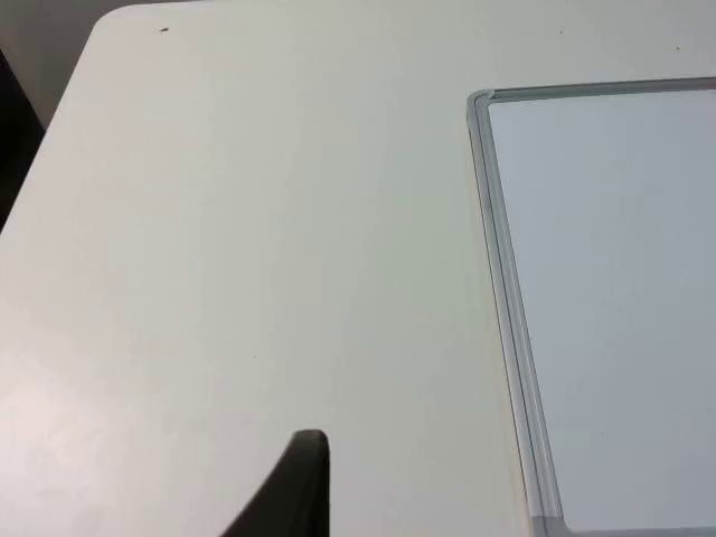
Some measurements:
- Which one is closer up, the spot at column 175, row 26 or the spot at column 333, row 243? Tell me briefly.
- the spot at column 333, row 243
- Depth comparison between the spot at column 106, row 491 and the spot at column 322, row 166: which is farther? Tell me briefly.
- The spot at column 322, row 166.
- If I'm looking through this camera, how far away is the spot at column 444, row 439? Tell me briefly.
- About 41.1 cm.
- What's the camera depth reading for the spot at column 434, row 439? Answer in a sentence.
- It's 41.1 cm away.
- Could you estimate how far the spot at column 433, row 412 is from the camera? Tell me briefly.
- 42.2 cm.
